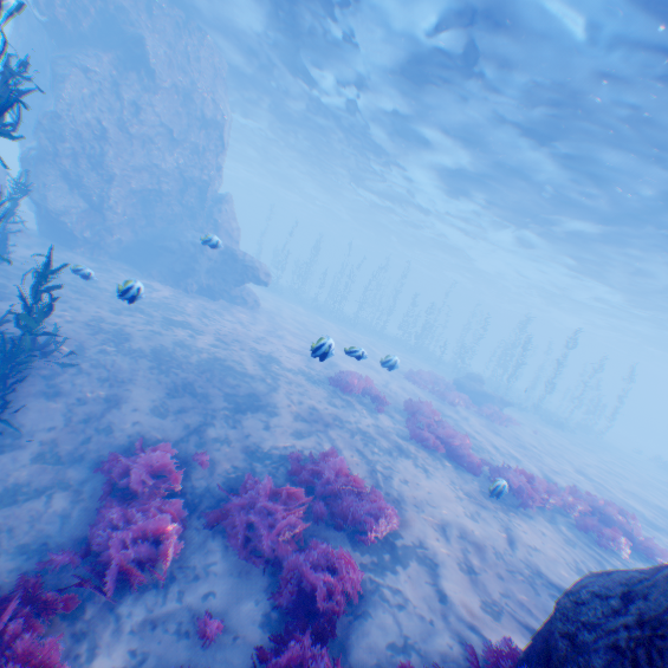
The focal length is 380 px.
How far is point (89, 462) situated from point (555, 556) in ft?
32.8

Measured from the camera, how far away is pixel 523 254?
34.0m

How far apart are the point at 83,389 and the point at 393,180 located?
89.0 ft

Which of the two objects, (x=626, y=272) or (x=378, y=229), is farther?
(x=378, y=229)

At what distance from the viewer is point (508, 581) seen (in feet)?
22.3

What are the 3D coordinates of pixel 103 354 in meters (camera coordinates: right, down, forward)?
(-5.88, 0.50, 9.99)

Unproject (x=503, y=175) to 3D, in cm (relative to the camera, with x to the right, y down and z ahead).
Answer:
(944, -882, 2053)

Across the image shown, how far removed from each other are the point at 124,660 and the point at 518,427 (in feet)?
75.1

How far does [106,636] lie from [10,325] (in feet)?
25.5

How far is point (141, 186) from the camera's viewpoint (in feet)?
63.9

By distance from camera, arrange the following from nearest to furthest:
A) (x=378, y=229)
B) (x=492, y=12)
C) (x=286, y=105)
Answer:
(x=492, y=12) → (x=286, y=105) → (x=378, y=229)

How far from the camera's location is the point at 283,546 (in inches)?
240

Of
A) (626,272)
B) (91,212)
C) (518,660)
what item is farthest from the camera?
(626,272)

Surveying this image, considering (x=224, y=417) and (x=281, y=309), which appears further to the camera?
(x=281, y=309)

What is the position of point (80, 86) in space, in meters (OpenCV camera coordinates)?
(-10.72, -10.54, 16.52)

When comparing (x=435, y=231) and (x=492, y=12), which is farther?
(x=435, y=231)

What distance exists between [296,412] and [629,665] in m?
8.67

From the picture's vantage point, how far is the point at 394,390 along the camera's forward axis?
18.1 meters

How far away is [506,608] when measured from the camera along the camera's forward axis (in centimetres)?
599

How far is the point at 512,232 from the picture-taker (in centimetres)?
2917

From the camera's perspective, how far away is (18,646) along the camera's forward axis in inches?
158

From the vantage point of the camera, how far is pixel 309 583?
528 cm

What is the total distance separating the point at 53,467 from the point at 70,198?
49.1 ft
